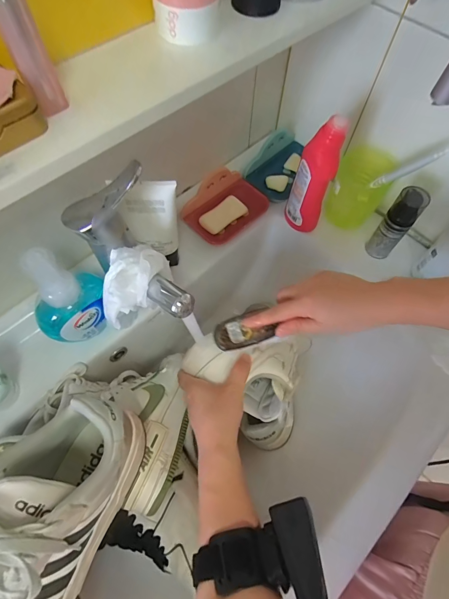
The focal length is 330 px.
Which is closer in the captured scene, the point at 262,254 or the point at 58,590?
the point at 58,590

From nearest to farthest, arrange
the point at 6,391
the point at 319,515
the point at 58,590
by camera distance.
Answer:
the point at 58,590 → the point at 6,391 → the point at 319,515

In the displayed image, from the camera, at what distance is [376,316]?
0.327m

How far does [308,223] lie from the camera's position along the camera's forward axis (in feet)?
1.730

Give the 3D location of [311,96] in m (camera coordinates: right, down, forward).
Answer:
(0.139, -0.323, 0.522)

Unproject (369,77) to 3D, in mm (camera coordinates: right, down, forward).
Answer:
(208, -319, 472)

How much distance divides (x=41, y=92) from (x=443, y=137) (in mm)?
460

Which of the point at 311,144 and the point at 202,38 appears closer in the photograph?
the point at 202,38

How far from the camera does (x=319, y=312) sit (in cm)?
33.7

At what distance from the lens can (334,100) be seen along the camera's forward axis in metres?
0.523

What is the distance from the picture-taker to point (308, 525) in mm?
265

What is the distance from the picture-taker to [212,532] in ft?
0.832

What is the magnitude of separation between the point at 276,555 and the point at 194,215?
445mm

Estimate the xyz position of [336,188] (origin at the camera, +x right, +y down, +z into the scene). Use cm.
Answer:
(16.8, -16.7, 49.4)

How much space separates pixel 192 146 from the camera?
585 millimetres

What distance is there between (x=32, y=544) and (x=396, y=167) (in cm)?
60.3

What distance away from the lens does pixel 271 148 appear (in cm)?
56.6

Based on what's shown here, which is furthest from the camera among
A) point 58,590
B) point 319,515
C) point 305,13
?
point 319,515

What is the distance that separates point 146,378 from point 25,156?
32.2 centimetres

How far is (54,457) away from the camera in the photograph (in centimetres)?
31.3

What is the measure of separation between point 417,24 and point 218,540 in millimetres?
559

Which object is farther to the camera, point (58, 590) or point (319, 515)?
point (319, 515)

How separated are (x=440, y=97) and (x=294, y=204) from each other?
222 millimetres
